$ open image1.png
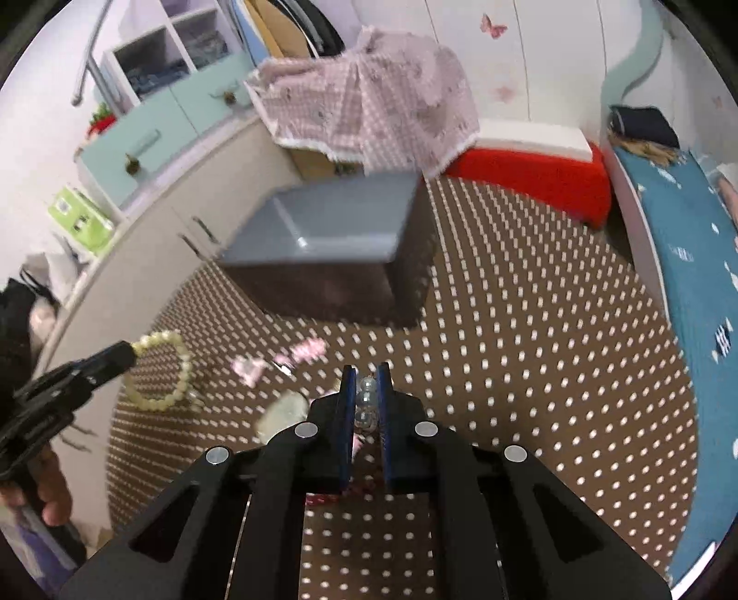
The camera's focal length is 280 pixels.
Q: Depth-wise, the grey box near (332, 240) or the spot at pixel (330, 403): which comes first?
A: The spot at pixel (330, 403)
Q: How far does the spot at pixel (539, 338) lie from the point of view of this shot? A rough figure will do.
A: 6 inches
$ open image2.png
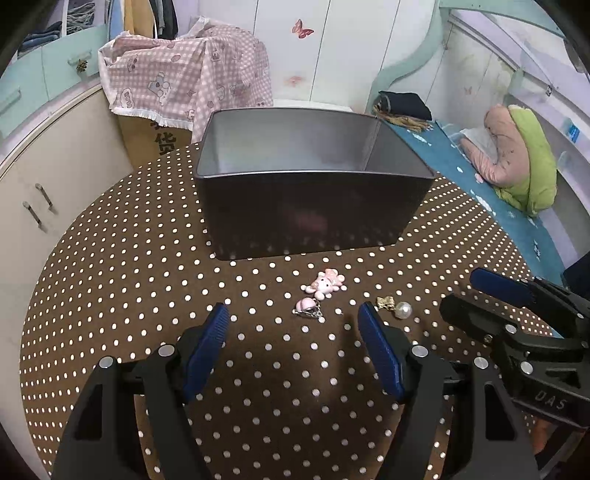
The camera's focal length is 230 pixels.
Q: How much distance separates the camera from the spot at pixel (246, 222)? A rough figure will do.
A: 5 inches
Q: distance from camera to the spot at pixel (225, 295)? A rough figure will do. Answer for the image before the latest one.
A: 11 inches
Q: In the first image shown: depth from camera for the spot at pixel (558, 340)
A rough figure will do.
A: 6 inches
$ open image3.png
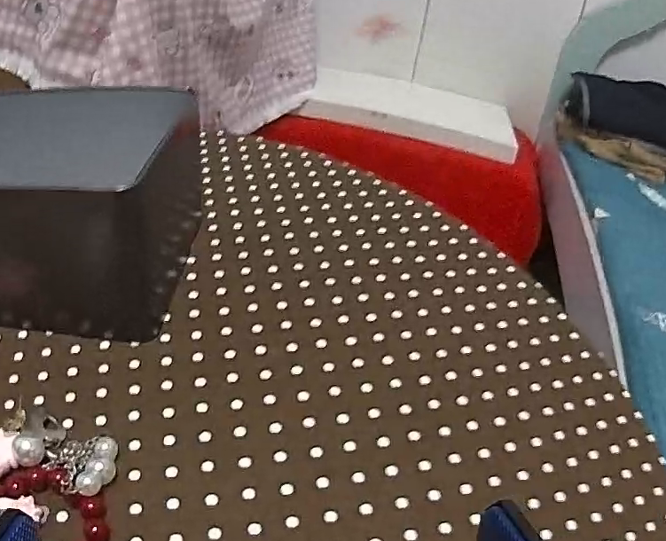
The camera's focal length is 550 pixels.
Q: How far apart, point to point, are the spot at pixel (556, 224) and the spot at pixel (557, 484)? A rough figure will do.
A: 44 inches
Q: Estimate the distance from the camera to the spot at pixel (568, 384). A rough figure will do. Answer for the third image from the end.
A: 5 inches
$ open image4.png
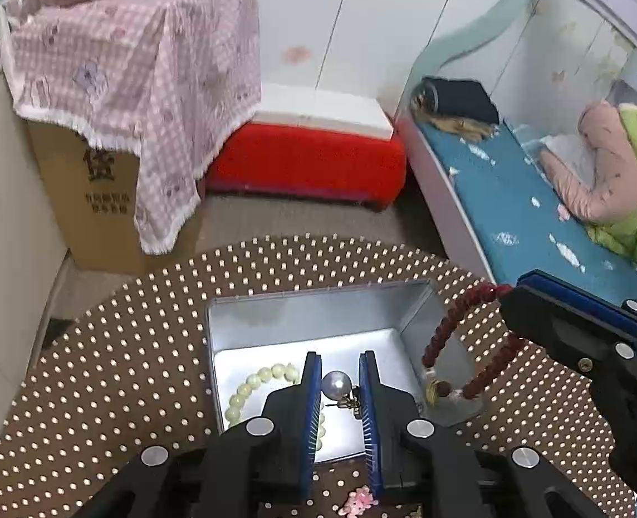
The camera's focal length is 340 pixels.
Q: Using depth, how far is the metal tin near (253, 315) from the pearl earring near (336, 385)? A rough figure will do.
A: 3 inches
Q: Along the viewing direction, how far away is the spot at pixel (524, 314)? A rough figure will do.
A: 4 inches
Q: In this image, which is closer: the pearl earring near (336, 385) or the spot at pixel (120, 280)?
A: The pearl earring near (336, 385)
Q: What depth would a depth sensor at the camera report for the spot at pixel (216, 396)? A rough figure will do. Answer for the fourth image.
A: 6 inches
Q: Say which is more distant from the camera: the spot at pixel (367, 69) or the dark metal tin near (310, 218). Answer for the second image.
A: The spot at pixel (367, 69)
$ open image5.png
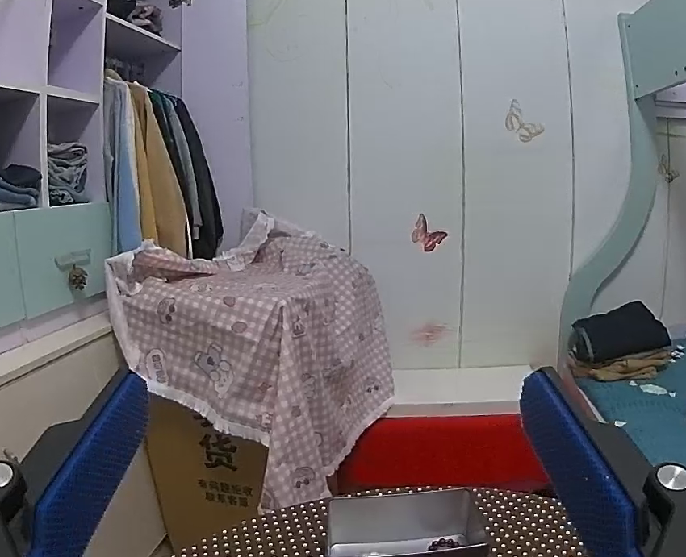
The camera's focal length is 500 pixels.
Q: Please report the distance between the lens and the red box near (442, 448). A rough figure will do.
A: 59 inches
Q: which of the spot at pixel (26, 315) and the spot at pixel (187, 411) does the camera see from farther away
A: The spot at pixel (187, 411)
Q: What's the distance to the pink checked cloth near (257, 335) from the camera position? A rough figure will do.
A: 41 inches
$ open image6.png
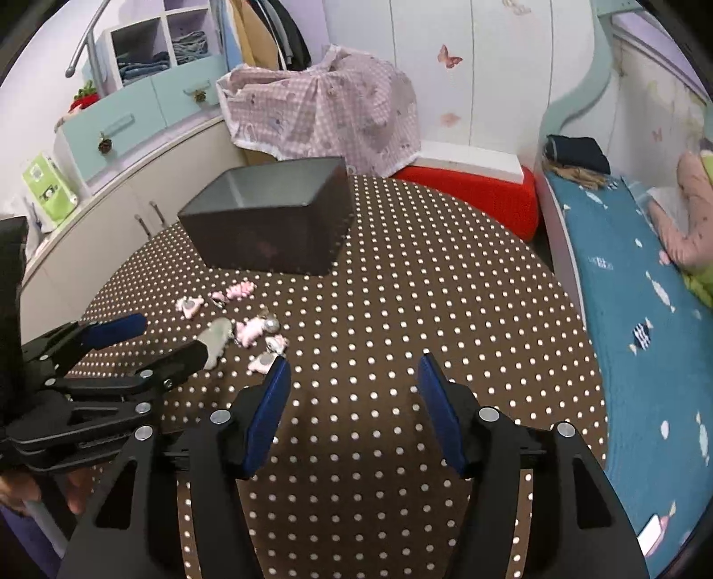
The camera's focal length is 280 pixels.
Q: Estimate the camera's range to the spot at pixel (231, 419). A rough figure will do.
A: 3 inches
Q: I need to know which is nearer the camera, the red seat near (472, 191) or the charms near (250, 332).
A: The charms
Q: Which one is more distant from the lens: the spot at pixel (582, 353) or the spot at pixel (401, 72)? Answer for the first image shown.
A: The spot at pixel (401, 72)
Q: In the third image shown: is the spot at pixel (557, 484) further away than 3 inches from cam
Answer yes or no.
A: Yes
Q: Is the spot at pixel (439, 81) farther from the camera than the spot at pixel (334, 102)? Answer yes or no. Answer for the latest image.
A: Yes
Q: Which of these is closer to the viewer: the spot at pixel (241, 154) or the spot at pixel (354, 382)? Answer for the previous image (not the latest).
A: The spot at pixel (354, 382)
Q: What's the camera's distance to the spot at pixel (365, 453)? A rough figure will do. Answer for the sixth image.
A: 5 inches
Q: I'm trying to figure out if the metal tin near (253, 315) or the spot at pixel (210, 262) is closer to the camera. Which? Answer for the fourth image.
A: The metal tin near (253, 315)
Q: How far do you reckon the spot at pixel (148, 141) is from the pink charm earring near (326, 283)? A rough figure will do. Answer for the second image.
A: 38 inches
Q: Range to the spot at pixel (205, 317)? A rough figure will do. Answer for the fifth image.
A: 43 inches
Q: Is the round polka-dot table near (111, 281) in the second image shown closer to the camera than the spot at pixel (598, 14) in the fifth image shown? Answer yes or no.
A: Yes
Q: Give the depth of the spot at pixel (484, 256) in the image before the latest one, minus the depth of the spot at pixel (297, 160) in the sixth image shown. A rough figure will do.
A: 58 inches
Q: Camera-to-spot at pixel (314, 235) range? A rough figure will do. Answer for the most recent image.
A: 8 inches
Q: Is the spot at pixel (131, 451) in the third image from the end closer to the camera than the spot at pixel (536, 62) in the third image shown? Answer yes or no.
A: Yes
